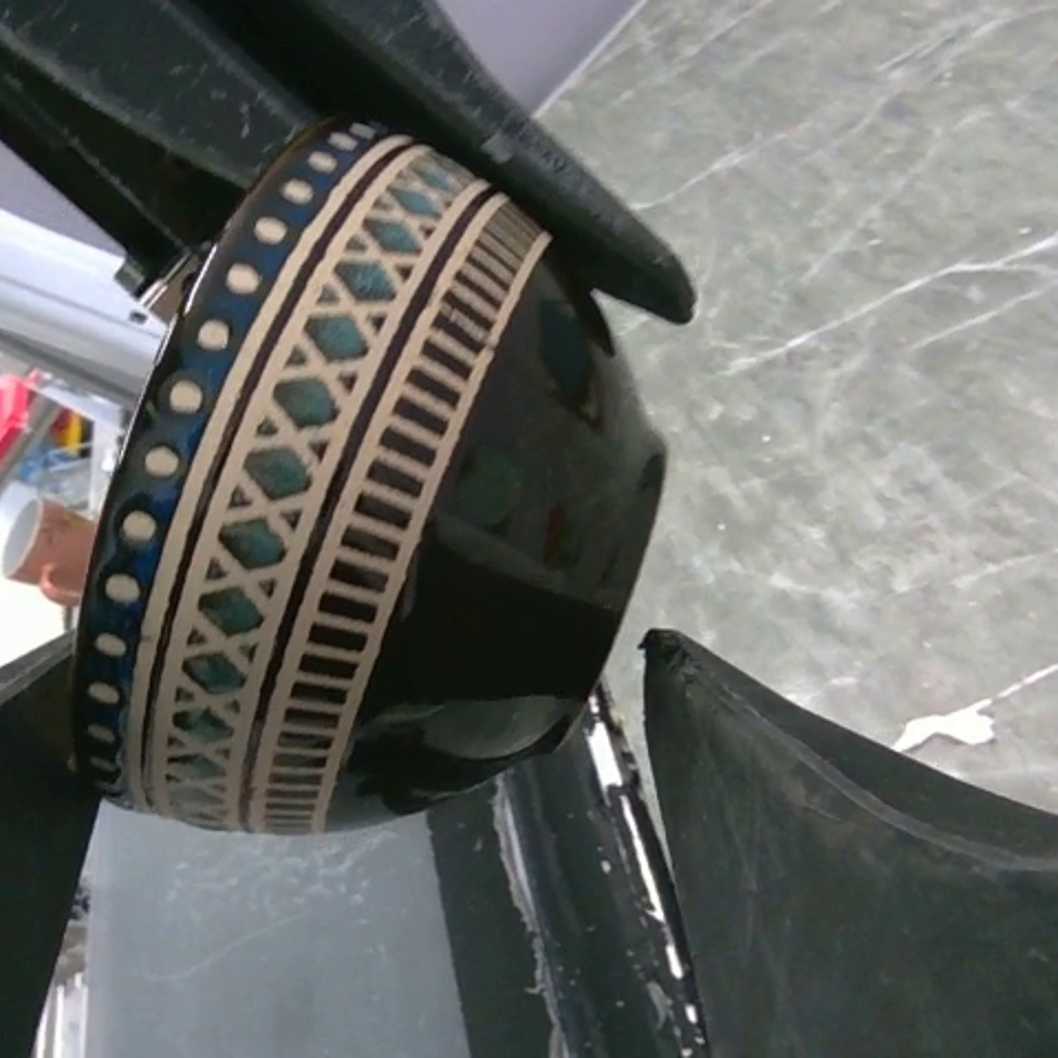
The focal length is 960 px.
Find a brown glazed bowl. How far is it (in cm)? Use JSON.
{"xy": [382, 497], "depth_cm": 10.6}
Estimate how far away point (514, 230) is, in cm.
12.4
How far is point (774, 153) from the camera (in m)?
0.489
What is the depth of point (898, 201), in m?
0.422
